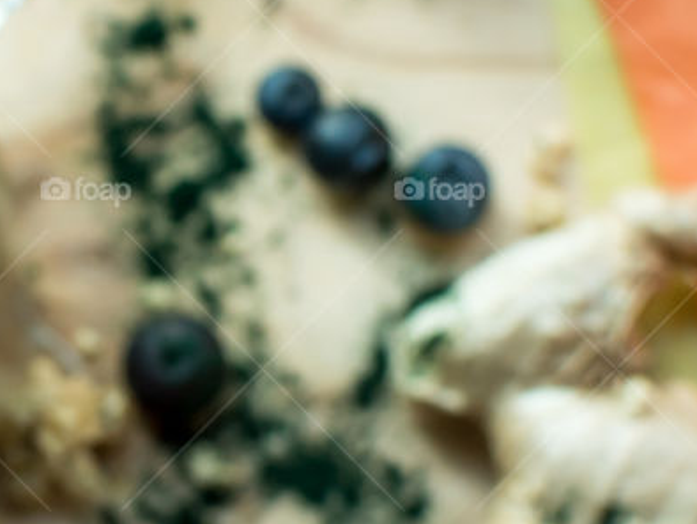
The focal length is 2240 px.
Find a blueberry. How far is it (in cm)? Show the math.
Position in the image: (176, 372)
Endpoints: (172, 314), (179, 441)
Apparent size = √((179 - 172)² + (441 - 314)²) = 127 px
Physical size ≈ 1.8 cm
Depth = focal length × physical size / apparent size = 2240 × 1.8 / 127 = 31.7 cm
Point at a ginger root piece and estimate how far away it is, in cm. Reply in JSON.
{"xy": [563, 457], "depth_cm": 31.8}
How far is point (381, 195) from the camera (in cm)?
33.3
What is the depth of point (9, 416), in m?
0.326
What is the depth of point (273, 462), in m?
0.327
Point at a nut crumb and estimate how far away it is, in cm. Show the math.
Position in the image: (62, 432)
Endpoints: (61, 498), (62, 367)
Apparent size = √((62 - 61)² + (498 - 367)²) = 131 px
Physical size ≈ 1.9 cm
Depth = focal length × physical size / apparent size = 2240 × 1.9 / 131 = 32.5 cm
